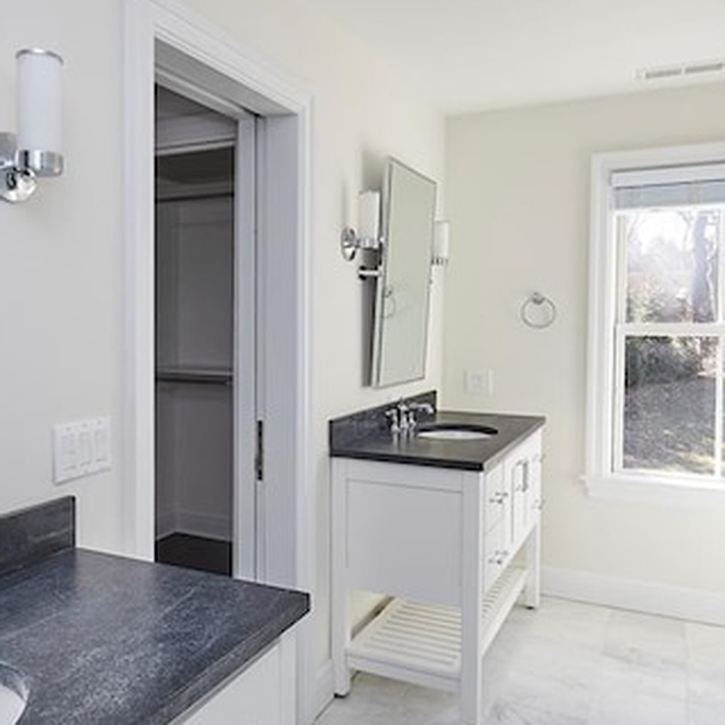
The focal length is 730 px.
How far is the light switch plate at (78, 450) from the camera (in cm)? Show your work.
Opposite edges: (82, 419), (82, 477)
Physical size ≈ 12.0 cm
Size in pixels = 477 - 419 = 58 px
Depth = focal length * physical size / size in pixels = 730 * 12.0 / 58 = 151.0 cm
